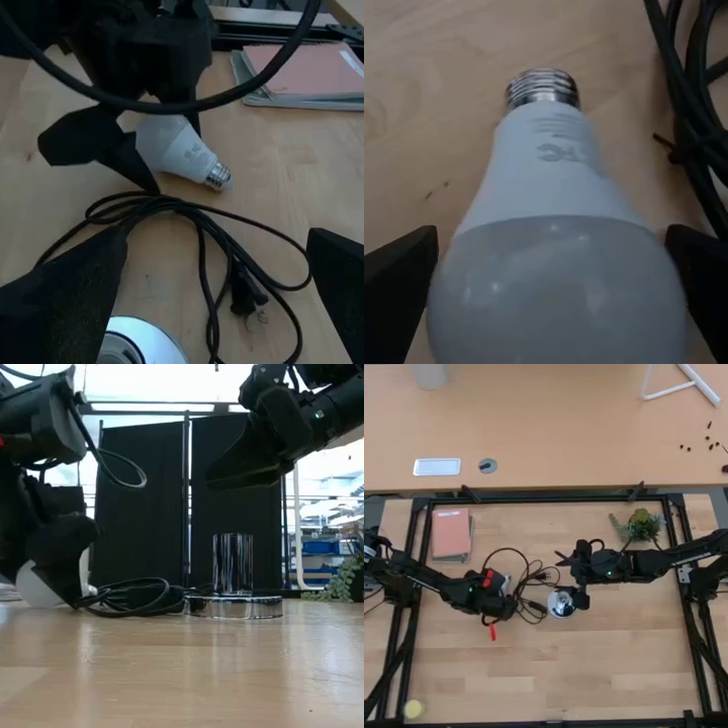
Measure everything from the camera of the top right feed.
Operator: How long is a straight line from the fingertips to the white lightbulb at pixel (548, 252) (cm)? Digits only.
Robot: 5.2
